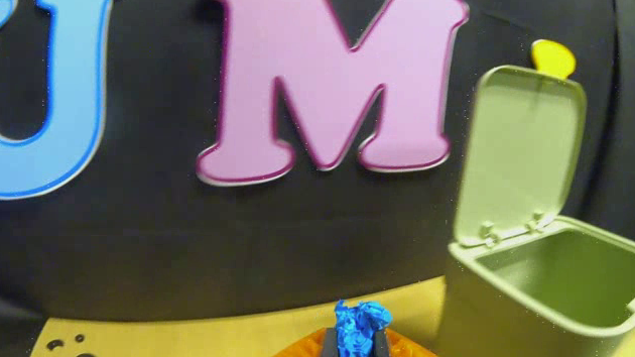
Question: Is pixel (95, 66) more distant from the camera than 700 mm?
Answer: Nope

Question: Estimate how far pixel (95, 66) lies from pixel (581, 108) in the physical scene.
Answer: Roughly 596 mm

Question: What's the range from the camera to pixel (267, 119)?
Answer: Roughly 385 mm

Question: the depth at pixel (581, 108)?
Answer: Roughly 293 mm

Question: From where the camera is, is pixel (326, 207) the more distant one compared to pixel (245, 313)?
Answer: Nope

Question: What depth does the camera see pixel (532, 147) at?
Answer: Roughly 290 mm

Question: I'd like to know the distance between pixel (267, 119) and pixel (326, 207).
Answer: Roughly 167 mm

